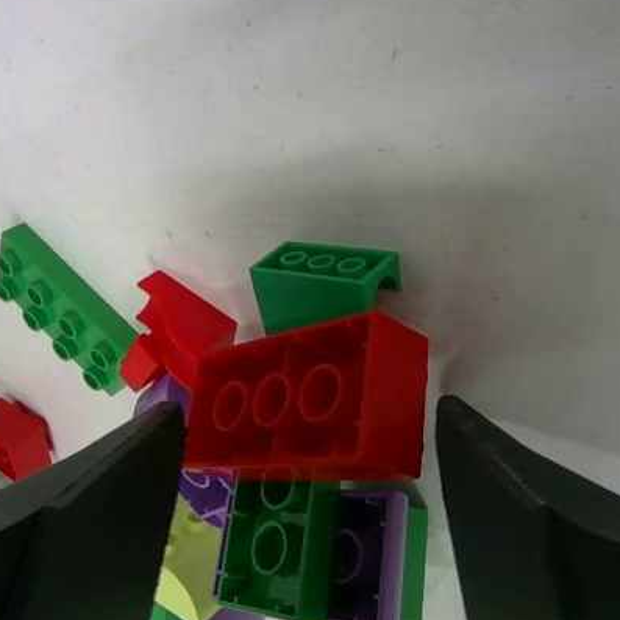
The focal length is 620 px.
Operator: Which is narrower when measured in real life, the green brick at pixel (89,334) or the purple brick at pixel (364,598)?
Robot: The purple brick.
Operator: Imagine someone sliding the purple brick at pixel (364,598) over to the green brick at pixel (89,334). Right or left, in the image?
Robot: Left.
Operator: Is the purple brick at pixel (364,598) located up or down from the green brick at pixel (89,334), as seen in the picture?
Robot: Down.
